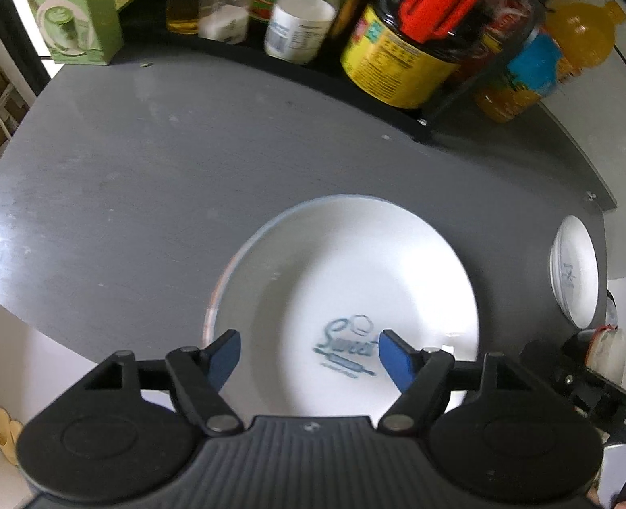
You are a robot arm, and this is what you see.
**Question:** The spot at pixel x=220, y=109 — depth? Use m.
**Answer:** About 0.237 meters.

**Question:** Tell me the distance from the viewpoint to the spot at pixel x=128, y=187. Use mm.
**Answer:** Looks like 205 millimeters.

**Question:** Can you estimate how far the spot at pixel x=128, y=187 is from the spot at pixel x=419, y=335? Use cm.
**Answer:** They're about 26.9 centimeters apart.

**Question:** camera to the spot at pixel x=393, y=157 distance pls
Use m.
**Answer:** Roughly 0.276 meters from the viewpoint.

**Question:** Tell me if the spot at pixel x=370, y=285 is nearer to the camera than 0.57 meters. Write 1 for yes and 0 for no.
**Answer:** 1

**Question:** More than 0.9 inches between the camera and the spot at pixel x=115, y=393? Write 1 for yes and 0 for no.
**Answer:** 1

